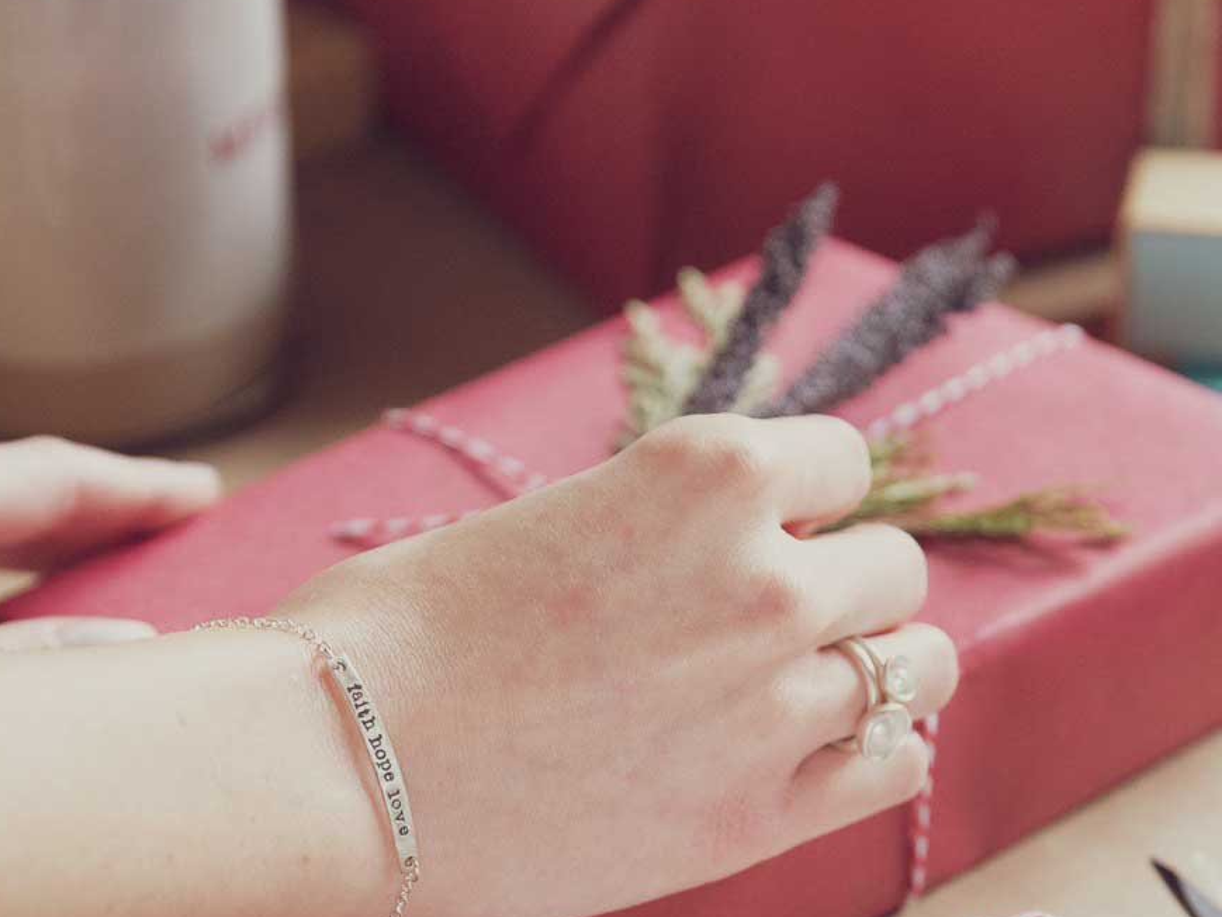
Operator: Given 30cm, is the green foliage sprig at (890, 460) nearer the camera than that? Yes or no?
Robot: no
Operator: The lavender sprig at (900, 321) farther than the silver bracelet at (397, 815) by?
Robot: 11cm
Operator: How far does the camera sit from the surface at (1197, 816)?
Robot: 63cm
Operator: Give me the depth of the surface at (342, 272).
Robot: 81cm
